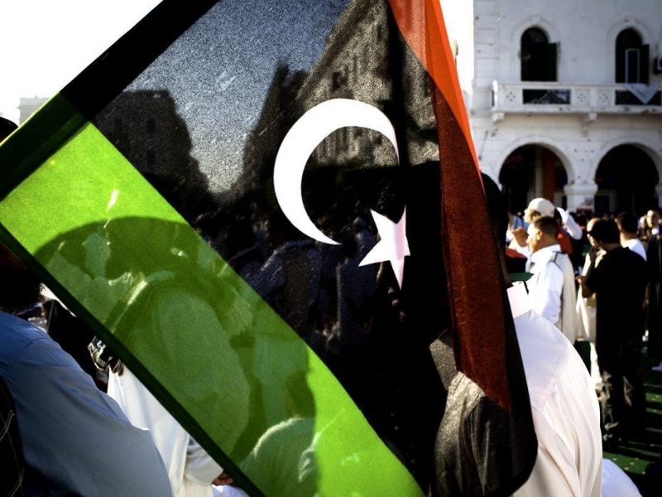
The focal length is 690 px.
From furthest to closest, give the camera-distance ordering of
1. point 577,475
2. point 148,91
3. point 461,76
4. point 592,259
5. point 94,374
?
1. point 461,76
2. point 592,259
3. point 94,374
4. point 577,475
5. point 148,91

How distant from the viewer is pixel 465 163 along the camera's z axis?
1142mm

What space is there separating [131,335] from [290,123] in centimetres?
42

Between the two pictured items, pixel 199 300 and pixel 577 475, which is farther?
pixel 577 475

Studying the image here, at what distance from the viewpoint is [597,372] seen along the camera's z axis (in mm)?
5598

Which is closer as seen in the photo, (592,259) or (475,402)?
(475,402)

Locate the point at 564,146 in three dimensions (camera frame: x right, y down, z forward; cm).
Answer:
(685, -299, 2014)

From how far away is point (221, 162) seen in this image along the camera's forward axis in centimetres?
110

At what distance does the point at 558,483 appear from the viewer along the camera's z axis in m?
1.27

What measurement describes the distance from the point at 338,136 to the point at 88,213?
0.42m

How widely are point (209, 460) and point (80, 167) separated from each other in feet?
4.72

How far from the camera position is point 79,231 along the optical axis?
3.45ft

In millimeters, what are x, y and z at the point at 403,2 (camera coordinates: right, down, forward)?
(122, -413, 1154)

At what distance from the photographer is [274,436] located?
1073 millimetres

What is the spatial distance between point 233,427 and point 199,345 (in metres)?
0.14

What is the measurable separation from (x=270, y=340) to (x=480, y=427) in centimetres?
39

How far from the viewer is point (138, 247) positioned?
1080 millimetres

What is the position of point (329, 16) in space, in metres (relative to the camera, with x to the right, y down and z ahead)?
(0.00, -0.38, 1.13)

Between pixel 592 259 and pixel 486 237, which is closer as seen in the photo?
pixel 486 237

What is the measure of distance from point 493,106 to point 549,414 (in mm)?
19087

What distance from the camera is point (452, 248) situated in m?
1.15

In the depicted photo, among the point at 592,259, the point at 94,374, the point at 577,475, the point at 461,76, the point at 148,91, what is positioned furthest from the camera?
the point at 461,76

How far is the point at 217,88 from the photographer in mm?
1098
